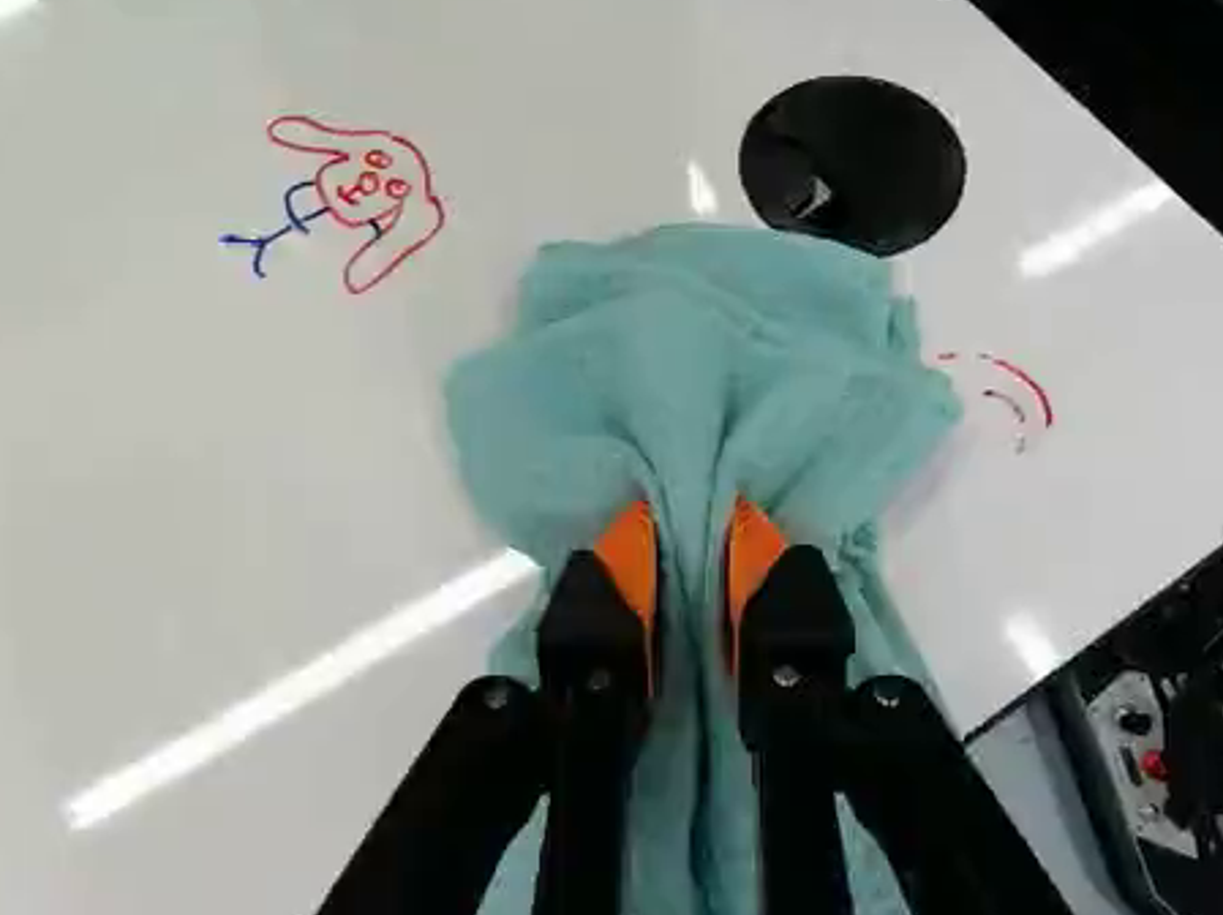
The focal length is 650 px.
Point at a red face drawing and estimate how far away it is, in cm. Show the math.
Pixel: (371, 181)
Edge pixels: (323, 204), (420, 154)
Span in the image = √((420 − 323)² + (204 − 154)²) = 109 px
Actual span ≈ 4.4 cm
Distance from the camera = focal length × actual span / span in the image = 650 × 4.4 / 109 = 26.2 cm
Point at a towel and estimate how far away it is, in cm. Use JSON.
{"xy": [679, 366], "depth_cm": 19.5}
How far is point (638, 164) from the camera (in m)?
0.264
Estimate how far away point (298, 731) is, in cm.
19.7
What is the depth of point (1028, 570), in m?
0.206
